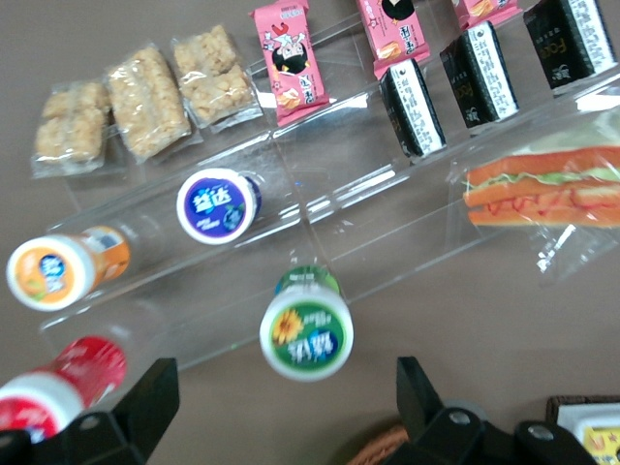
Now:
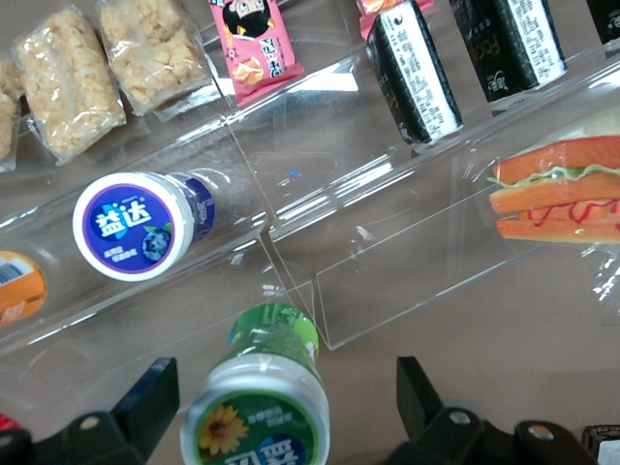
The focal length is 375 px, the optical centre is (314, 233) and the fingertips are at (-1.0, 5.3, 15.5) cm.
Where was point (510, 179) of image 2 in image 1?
[475, 182]
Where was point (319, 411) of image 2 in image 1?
[347, 317]
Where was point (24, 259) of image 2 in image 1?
[116, 233]
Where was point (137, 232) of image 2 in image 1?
[220, 209]
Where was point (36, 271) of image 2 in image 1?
[124, 243]
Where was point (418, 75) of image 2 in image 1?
[415, 109]
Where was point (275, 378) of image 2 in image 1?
[321, 294]
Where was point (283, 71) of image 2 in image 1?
[315, 99]
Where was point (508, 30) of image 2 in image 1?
[477, 81]
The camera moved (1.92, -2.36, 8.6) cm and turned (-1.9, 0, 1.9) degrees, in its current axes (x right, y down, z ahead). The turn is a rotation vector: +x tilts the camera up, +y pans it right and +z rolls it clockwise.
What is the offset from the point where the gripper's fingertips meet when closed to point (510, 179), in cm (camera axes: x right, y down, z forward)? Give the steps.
In image 1: (475, 182)
Lens distortion: small
Corrected for the turn = (475, 182) rotated by (1.9, 0, -1.9) degrees = (474, 164)
Parallax in x = 474 - 510 = -36 px
Pixels from centre = 474 - 314 = 160 px
Depth = (focal length * move right - pixels from centre * move ahead) / parallax = (375 * 1.92 - 160 * 8.6) / (-36) = (720 - 1376) / (-36) = -656 / (-36) = 18.2 cm
Right of the camera = (x - centre x) * depth / focal length = (510 - 314) * 18.2 / 375 = 9.5 cm
Down from the camera = (y - centre y) * depth / focal length = (179 - 233) * 18.2 / 375 = -2.6 cm
Offset = (right, down, depth) - fingertips = (9.5, -2.6, 18.2) - (-1.0, 5.3, 15.5) = (10.5, -7.9, 2.7) cm
Between the fingers? no
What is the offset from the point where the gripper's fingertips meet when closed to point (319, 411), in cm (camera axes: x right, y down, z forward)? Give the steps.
In image 1: (347, 317)
Lens distortion: small
Corrected for the turn = (347, 317) rotated by (1.9, 0, -1.9) degrees = (349, 303)
Parallax in y = 303 - 411 = -108 px
Pixels from centre = 303 - 233 = 70 px
Depth = (focal length * move down - pixels from centre * move ahead) / parallax = (375 * (-2.36) - 70 * 8.6) / (-108) = (-885 - 602) / (-108) = -1487 / (-108) = 13.8 cm
Right of the camera = (x - centre x) * depth / focal length = (319 - 314) * 13.8 / 375 = 0.2 cm
Down from the camera = (y - centre y) * depth / focal length = (411 - 233) * 13.8 / 375 = 6.6 cm
Offset = (right, down, depth) - fingertips = (0.2, 6.6, 13.8) - (-1.0, 5.3, 15.5) = (1.2, 1.3, -1.7) cm
Between the fingers? maybe
